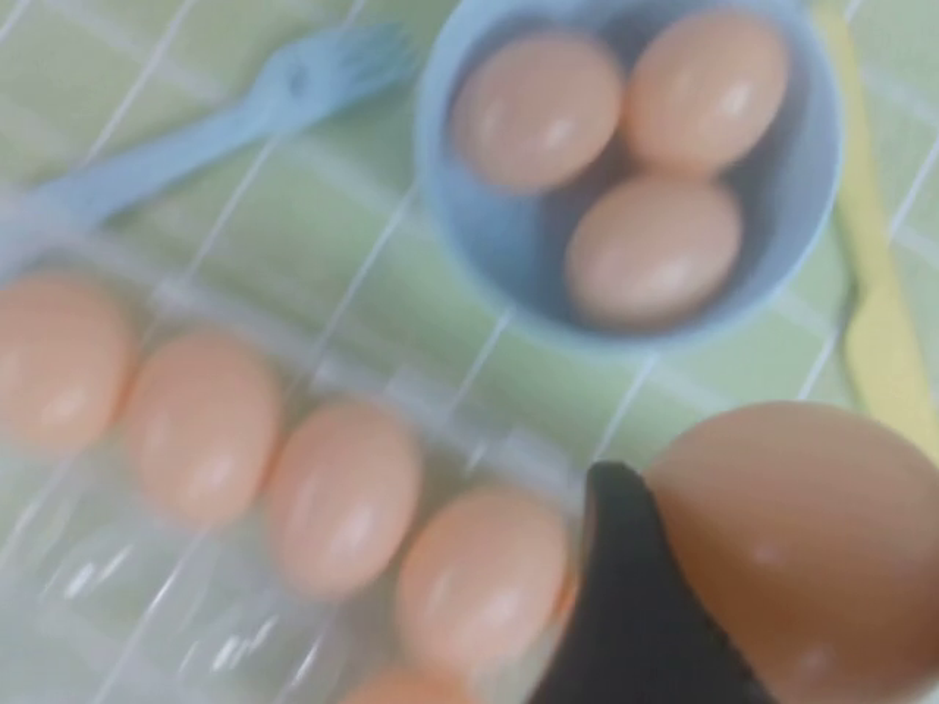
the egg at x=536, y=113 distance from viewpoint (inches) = 10.2
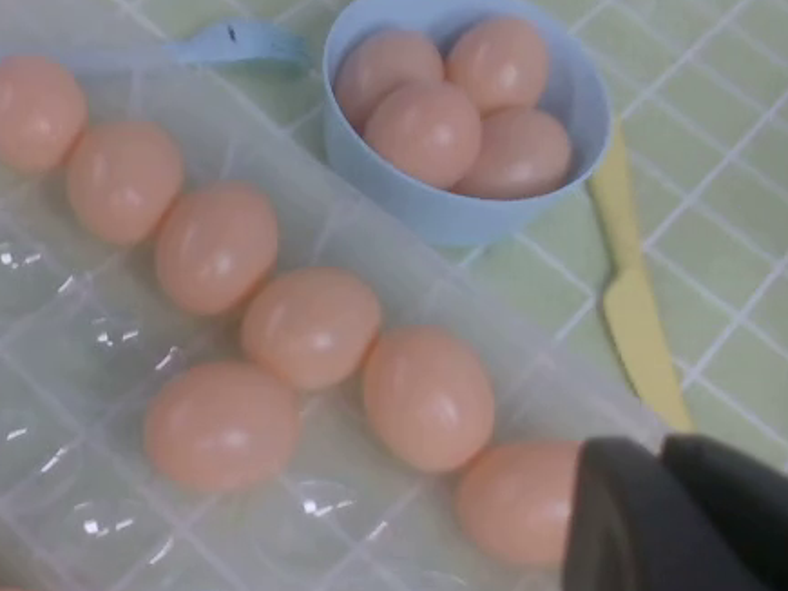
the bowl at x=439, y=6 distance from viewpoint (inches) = 18.9
